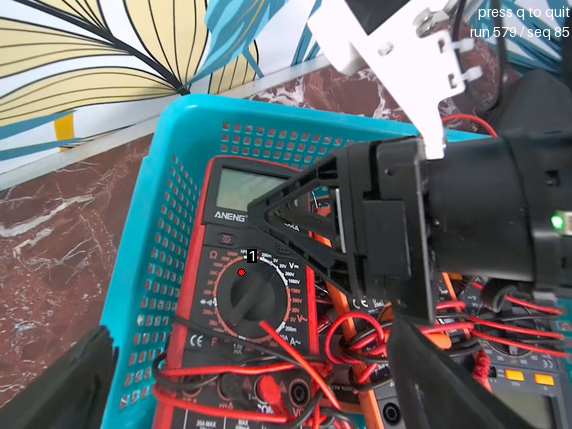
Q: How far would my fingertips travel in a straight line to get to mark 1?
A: 87 mm.
